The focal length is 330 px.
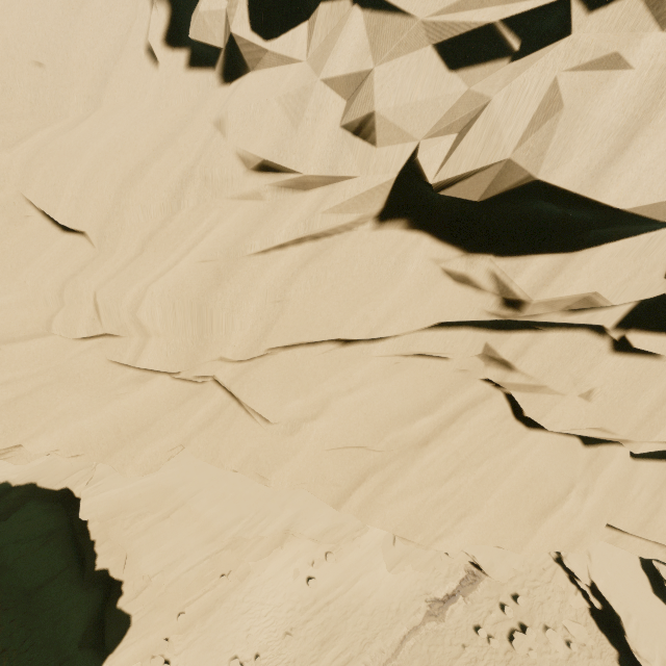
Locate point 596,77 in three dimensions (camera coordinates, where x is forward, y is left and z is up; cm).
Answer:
(360, -285, 276)

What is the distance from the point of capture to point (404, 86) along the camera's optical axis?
417cm

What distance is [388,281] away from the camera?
6109 millimetres

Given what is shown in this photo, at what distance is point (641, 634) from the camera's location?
624 inches

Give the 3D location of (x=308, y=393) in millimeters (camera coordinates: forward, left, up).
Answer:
(6734, 495, -1231)

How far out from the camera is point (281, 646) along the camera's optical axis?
16875 mm

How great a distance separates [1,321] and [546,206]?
9.90 meters

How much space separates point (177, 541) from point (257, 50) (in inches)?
829

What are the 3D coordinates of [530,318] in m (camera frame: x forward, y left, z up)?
(6.20, -3.67, 0.26)

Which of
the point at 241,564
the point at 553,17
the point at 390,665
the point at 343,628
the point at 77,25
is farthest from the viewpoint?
the point at 241,564

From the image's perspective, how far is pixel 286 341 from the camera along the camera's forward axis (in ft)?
19.9

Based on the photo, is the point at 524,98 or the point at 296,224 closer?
the point at 524,98

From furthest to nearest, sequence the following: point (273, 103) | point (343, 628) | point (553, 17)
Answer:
point (343, 628) > point (273, 103) > point (553, 17)

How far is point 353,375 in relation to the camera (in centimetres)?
699

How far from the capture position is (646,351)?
6.61 m

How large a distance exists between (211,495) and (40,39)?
19521 mm

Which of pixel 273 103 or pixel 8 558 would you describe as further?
pixel 8 558

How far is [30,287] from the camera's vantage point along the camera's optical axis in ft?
22.1

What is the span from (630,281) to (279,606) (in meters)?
21.5

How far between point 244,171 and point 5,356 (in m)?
5.87

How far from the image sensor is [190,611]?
57.1 ft

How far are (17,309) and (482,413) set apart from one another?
399 inches

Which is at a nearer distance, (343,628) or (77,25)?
(77,25)
